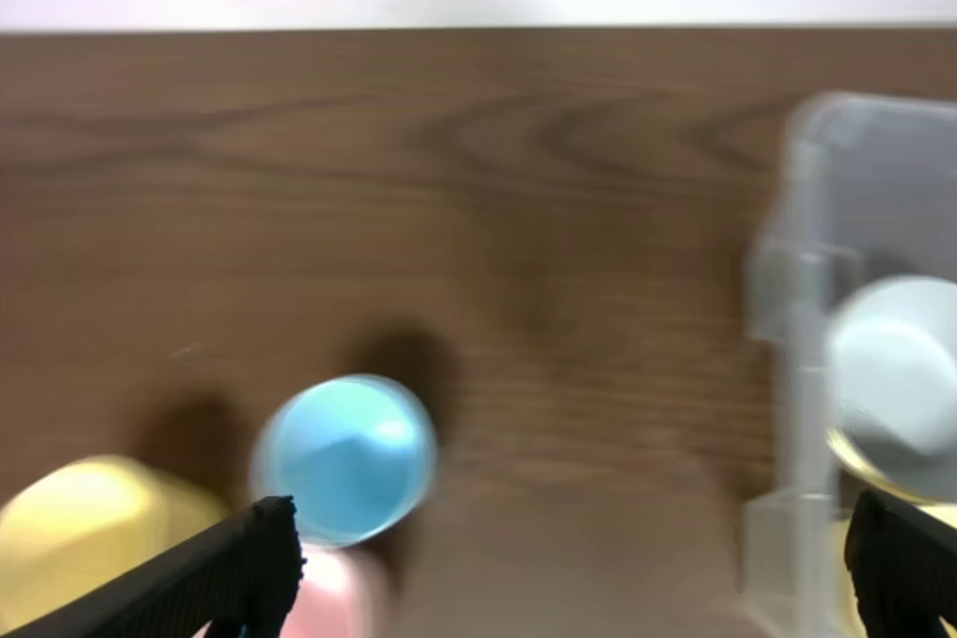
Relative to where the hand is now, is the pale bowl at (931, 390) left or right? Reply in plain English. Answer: The side of the gripper that the pale bowl at (931, 390) is on is the right.
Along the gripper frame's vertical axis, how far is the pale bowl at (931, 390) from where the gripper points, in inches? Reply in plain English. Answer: The up/down move of the end effector in its own frame that lines it up with the pale bowl at (931, 390) is 4.5 inches down.
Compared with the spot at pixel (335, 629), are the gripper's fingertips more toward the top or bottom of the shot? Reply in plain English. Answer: The gripper's fingertips are nearer the top of the shot than the spot at pixel (335, 629).
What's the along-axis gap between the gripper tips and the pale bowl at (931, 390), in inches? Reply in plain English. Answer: The gripper's remaining advance to be level with the pale bowl at (931, 390) is 8.5 inches.
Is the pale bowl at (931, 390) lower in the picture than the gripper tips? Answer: No.
